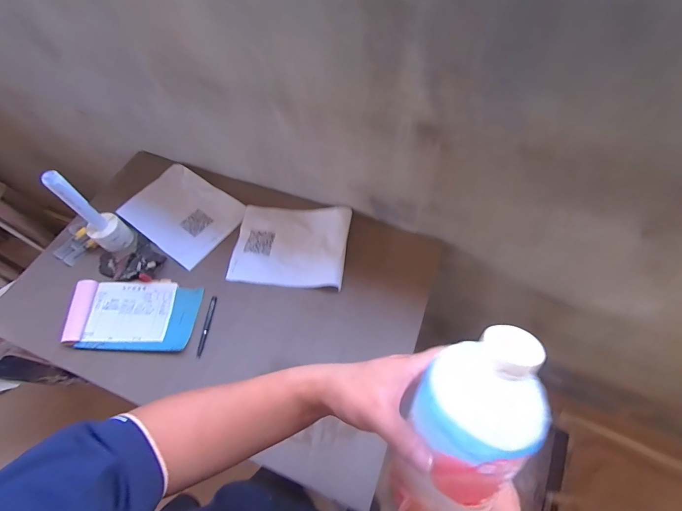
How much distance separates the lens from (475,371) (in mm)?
235

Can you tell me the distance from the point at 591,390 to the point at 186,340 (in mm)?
1366

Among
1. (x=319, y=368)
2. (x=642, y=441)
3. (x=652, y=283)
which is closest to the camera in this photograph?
(x=319, y=368)

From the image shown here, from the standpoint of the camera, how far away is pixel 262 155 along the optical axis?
774 millimetres

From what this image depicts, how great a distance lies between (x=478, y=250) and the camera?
77.1 centimetres

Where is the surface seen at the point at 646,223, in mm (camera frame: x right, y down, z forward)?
(499, -53, 545)

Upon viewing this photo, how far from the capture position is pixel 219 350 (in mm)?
673

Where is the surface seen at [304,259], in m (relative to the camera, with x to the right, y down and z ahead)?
(-0.083, 0.010, 0.758)

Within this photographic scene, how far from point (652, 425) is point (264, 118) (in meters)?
1.626

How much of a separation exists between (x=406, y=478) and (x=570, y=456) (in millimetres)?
1287

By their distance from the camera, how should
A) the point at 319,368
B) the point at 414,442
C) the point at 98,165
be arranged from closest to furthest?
1. the point at 414,442
2. the point at 319,368
3. the point at 98,165

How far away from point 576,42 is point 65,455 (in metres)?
0.659

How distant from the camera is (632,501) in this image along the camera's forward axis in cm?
114.5

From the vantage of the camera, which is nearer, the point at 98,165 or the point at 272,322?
the point at 272,322

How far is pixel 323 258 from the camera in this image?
74.9cm

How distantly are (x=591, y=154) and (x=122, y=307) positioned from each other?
0.892m

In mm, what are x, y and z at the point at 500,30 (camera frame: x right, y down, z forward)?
(191, -270, 400)

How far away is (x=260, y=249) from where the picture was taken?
2.563 feet

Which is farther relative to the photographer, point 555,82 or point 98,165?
point 98,165

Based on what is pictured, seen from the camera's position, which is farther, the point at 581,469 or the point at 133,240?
the point at 581,469

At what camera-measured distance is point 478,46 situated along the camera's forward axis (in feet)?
1.383

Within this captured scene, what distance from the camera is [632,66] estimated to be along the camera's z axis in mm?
388
